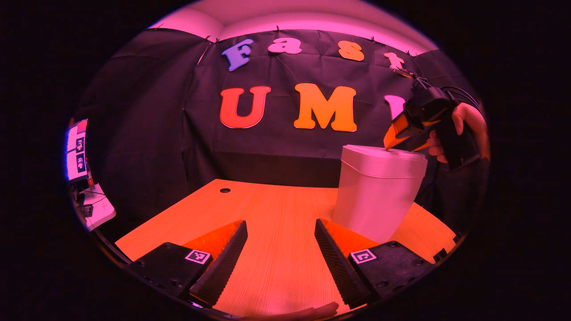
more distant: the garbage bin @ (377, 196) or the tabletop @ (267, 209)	The tabletop.
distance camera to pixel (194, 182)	29.5 in.
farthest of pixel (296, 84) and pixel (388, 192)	Pixel (296, 84).
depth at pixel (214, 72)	24.5 in.
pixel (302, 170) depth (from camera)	27.2 in.
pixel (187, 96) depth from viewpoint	24.7 in.
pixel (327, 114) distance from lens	25.9 in.
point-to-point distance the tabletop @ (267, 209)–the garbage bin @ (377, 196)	14.1 in.
